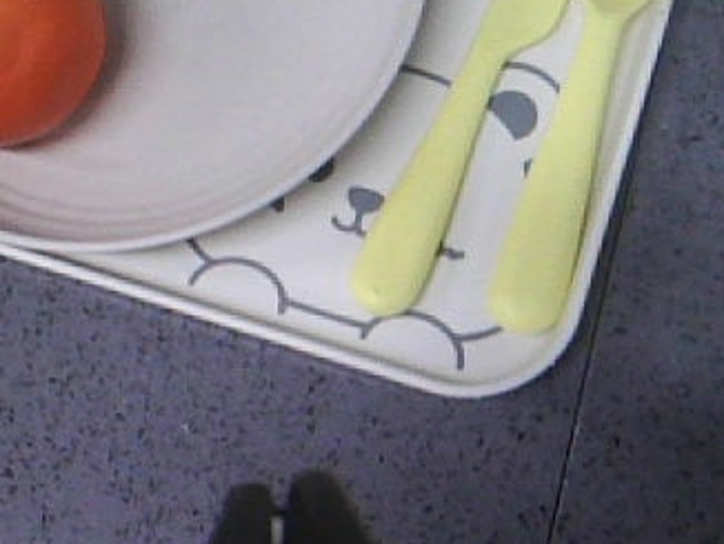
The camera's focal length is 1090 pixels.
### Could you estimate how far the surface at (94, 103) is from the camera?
Approximately 357 millimeters

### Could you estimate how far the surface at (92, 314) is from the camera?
Approximately 341 millimeters

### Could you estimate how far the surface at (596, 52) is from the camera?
Approximately 348 millimeters

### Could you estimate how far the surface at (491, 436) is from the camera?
Approximately 328 millimeters

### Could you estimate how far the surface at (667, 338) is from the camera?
Approximately 336 millimeters

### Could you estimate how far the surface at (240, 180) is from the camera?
Approximately 348 millimeters

